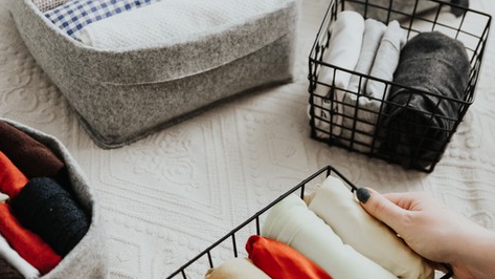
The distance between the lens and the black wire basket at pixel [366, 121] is 108.7 cm.
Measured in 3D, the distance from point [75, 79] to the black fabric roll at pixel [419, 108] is 35.0 cm.
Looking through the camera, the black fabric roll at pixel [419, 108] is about 104.4 cm away.
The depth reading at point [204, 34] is 103.6 cm.
